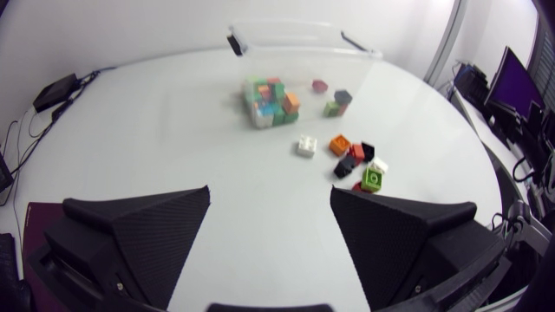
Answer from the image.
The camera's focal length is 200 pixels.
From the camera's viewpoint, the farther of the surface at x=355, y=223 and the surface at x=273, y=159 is the surface at x=273, y=159.
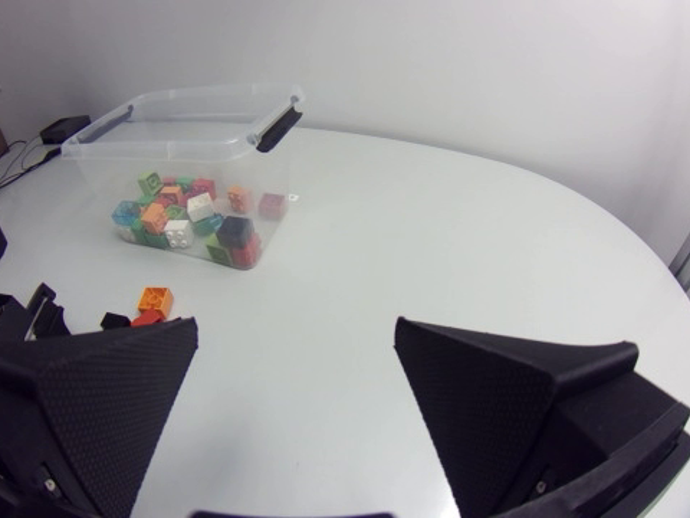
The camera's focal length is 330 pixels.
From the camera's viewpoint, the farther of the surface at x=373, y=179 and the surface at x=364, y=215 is the surface at x=373, y=179.
